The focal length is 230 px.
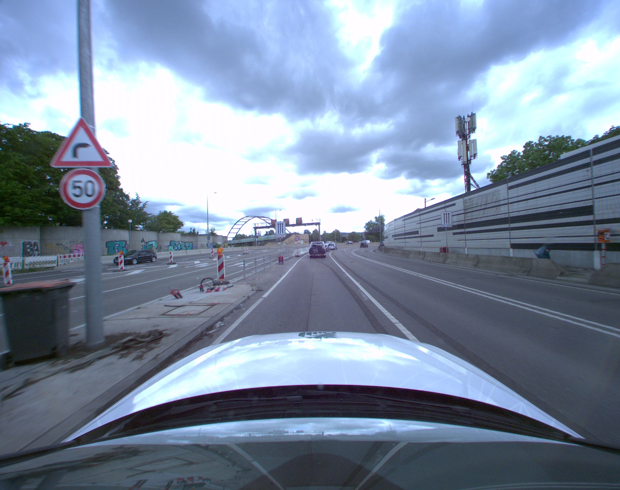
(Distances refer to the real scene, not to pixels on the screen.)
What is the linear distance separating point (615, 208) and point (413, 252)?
15391 millimetres

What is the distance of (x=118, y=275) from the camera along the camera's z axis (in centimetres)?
1465

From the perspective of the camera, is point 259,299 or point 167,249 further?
point 167,249

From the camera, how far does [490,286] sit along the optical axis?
26.9ft

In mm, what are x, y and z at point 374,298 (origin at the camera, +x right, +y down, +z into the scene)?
(1745, 1570, 6712)

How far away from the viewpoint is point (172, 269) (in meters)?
17.3

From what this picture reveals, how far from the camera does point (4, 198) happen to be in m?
21.0

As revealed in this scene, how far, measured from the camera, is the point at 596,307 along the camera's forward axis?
5.40 metres

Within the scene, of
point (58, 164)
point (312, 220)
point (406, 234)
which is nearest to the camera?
point (58, 164)

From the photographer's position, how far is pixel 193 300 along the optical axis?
643cm

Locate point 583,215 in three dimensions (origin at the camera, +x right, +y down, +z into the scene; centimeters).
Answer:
(1113, -113, 959)

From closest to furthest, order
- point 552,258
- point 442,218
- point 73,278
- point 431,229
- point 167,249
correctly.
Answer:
point 552,258 → point 73,278 → point 442,218 → point 431,229 → point 167,249

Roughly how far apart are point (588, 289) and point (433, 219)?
50.3ft

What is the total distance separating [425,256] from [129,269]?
25382mm

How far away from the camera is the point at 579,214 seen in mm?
9751

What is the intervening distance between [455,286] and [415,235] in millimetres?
19268

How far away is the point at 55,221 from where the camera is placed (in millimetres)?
27609

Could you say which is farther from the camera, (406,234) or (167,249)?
(167,249)

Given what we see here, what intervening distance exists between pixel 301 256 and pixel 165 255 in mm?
19542

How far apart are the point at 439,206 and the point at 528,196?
8837mm

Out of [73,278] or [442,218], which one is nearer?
[73,278]

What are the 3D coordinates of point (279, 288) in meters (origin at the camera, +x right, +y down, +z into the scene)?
(-1.27, 1.60, 8.42)

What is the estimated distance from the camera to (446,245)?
2004 cm
